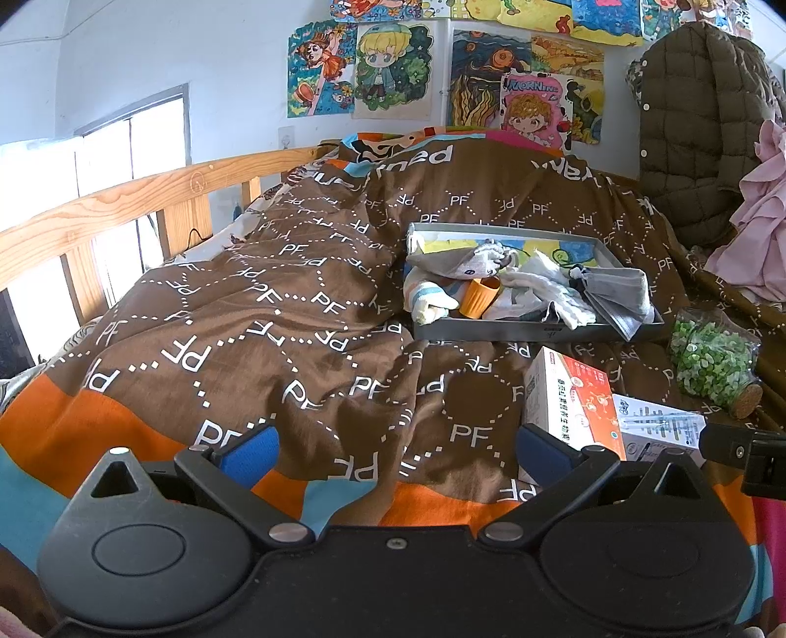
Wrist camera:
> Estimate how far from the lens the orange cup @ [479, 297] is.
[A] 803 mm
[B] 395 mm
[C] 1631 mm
B
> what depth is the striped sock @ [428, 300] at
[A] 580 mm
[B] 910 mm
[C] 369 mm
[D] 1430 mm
C
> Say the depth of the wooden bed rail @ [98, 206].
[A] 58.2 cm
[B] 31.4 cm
B
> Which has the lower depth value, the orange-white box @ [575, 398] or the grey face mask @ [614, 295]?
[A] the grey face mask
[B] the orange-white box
B
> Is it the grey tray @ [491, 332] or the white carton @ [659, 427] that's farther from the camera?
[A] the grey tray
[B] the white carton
A
